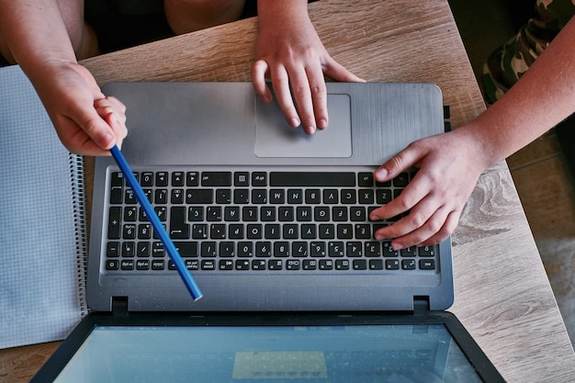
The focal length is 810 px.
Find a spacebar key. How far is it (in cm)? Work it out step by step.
Location: (312, 179)
Opposite edges: (269, 178), (355, 179)
Apparent size = sqrt((355 - 269)^2 + (179 - 178)^2) = 86 px
Actual size ≈ 9.3 cm
Depth = focal length * actual size / apparent size = 810 * 9.3 / 86 = 87.6 cm
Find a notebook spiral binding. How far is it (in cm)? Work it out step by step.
Location: (79, 225)
Opposite edges: (75, 155), (84, 315)
Apparent size = sqrt((84 - 75)^2 + (315 - 155)^2) = 160 px
Actual size ≈ 17.8 cm
Depth = focal length * actual size / apparent size = 810 * 17.8 / 160 = 90.1 cm
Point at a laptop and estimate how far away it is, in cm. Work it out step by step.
Location: (264, 248)
Opposite edges: (91, 237), (451, 259)
Apparent size = sqrt((451 - 91)^2 + (259 - 237)^2) = 361 px
Actual size ≈ 38.5 cm
Depth = focal length * actual size / apparent size = 810 * 38.5 / 361 = 86.4 cm
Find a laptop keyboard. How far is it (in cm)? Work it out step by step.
Location: (257, 223)
Opposite edges: (108, 218), (436, 248)
Apparent size = sqrt((436 - 108)^2 + (248 - 218)^2) = 329 px
Actual size ≈ 35.4 cm
Depth = focal length * actual size / apparent size = 810 * 35.4 / 329 = 87.2 cm
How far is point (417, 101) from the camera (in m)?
0.905
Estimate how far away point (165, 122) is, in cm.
89.5
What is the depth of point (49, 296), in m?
0.885
